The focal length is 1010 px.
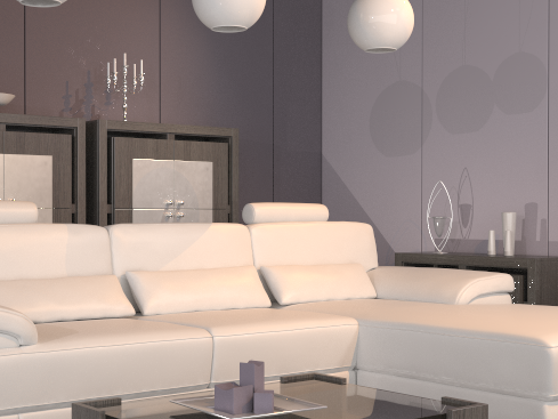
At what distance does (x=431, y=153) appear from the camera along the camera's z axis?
6.93 metres

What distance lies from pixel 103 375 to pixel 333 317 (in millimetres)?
1077

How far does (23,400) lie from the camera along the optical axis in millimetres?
3095

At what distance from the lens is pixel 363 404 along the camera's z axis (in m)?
2.83

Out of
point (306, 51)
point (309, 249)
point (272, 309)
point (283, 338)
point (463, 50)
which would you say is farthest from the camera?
point (306, 51)

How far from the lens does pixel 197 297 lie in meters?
4.15

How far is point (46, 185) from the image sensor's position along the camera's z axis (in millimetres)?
5784

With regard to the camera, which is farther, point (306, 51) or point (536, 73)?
point (306, 51)

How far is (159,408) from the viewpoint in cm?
274

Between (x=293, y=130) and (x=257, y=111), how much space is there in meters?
0.37

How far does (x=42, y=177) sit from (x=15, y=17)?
3.52 ft

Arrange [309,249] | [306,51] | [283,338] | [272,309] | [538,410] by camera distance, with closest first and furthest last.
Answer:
[538,410]
[283,338]
[272,309]
[309,249]
[306,51]

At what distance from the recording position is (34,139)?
5743mm

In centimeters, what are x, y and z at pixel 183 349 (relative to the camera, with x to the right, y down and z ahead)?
(-33, 49, 347)

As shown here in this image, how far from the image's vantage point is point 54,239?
12.9 ft

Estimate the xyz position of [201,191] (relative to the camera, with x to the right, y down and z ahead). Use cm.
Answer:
(-50, -12, 651)

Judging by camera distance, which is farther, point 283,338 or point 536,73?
point 536,73

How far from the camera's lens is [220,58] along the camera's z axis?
714 centimetres

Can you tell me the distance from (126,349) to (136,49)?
3713 mm

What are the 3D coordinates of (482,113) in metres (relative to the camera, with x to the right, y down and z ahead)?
(1.30, -0.62, 6.61)

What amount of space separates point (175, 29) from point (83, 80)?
0.82 meters

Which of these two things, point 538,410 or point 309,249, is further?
point 309,249

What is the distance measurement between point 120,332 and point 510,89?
12.6 ft
